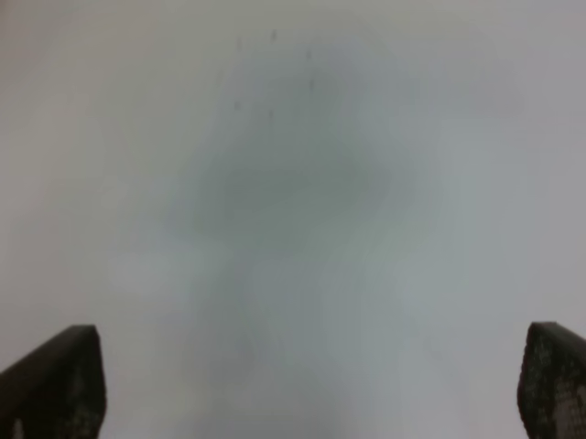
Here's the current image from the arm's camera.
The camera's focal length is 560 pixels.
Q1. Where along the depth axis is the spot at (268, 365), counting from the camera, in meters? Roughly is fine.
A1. The depth is 0.35 meters.

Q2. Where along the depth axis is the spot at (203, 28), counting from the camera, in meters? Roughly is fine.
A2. The depth is 0.46 meters.

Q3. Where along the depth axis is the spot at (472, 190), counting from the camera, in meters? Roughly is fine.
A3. The depth is 0.41 meters.

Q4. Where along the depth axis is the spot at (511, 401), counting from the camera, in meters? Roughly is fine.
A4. The depth is 0.34 meters.

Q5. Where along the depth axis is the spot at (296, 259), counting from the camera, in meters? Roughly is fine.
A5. The depth is 0.38 meters.

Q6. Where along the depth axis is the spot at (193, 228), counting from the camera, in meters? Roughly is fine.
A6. The depth is 0.39 meters.

